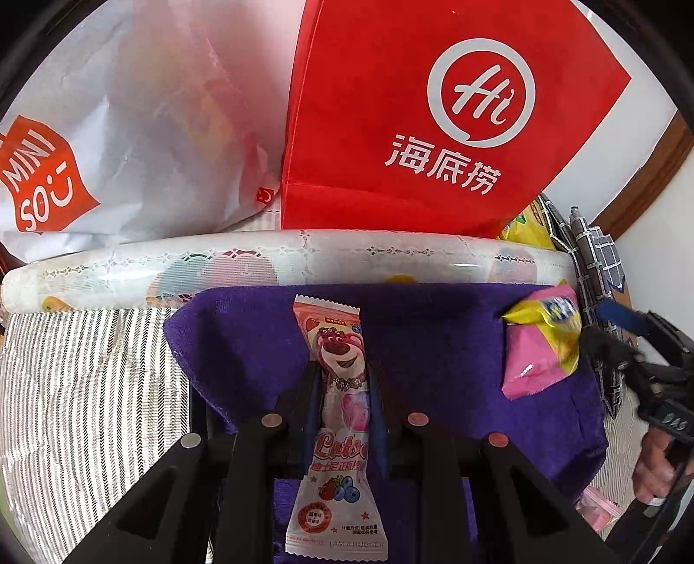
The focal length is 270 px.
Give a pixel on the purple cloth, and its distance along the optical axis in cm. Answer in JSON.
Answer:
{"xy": [433, 330], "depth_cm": 18.4}

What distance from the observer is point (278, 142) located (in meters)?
0.23

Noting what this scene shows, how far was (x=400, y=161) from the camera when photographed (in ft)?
0.53

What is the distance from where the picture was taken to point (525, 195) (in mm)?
187

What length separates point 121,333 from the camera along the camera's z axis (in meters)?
0.14

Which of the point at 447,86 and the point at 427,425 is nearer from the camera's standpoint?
the point at 427,425

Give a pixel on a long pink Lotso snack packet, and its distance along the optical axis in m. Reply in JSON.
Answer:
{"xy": [343, 347], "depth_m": 0.116}

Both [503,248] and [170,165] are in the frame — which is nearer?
[170,165]

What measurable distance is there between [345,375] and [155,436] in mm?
122

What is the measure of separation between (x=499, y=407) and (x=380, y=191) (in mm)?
189

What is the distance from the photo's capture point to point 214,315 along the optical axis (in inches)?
5.01

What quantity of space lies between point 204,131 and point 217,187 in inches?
1.66

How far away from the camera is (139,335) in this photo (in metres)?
0.14

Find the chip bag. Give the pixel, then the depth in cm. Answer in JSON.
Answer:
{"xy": [537, 352], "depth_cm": 16.7}

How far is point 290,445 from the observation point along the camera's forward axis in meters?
0.07

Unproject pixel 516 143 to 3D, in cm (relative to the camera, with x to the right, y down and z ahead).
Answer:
(13.0, -11.7, 14.1)

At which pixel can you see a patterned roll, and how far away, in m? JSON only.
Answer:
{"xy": [260, 265], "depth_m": 0.140}

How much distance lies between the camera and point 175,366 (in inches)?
5.43

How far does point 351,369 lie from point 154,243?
0.435 ft

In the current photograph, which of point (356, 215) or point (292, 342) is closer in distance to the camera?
point (292, 342)

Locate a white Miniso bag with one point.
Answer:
(130,130)

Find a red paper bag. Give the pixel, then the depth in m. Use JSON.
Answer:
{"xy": [433, 130], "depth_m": 0.140}

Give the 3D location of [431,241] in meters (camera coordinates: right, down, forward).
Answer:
(0.063, -0.043, 0.179)
